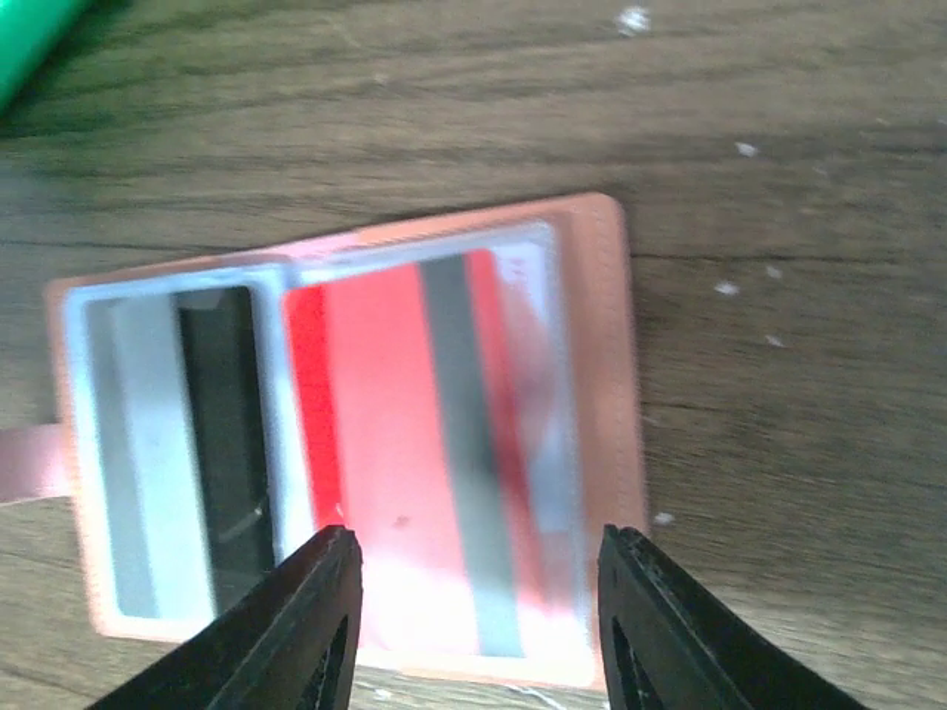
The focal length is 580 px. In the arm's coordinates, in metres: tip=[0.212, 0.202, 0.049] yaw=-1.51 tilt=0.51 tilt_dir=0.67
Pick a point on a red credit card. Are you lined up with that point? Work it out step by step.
Red credit card: at (403, 370)
Spot straight below the gripper: (518, 517)
Offset right in the image ~ -0.026 m
Offset up in the image ~ 0.031 m
Image right, in the arm's axes = (cos(yaw), sin(yaw)) = (cos(-1.51), sin(-1.51)) = (0.061, -0.998)
Image up, in the arm's axes = (-sin(yaw), cos(yaw)) = (0.998, 0.061)
Move = offset right * image right + offset up * image up = -0.026 * (0.061, -0.998) + 0.031 * (0.998, 0.061) = (0.029, 0.028) m
Goal = tip + move = (0.212, 0.202) + (0.029, 0.028) = (0.241, 0.230) m
Distance to move = sqrt(0.029**2 + 0.028**2) = 0.040 m
Lined up (within 0.02 m)? 0.040 >= 0.02, so no
